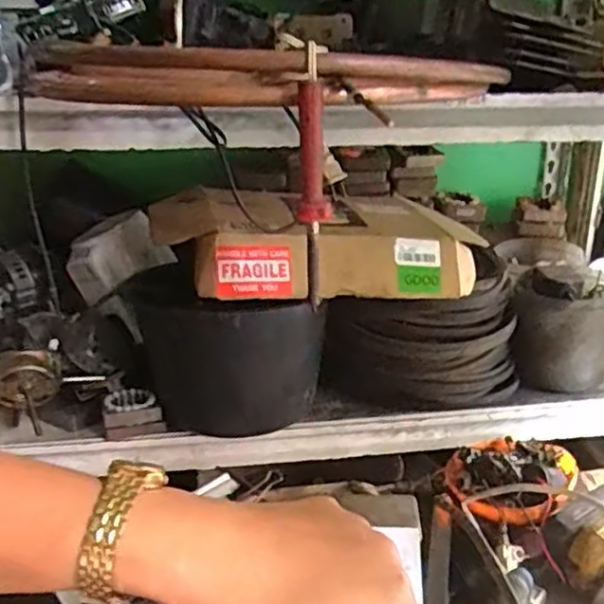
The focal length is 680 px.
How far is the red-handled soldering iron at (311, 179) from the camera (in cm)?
56.2
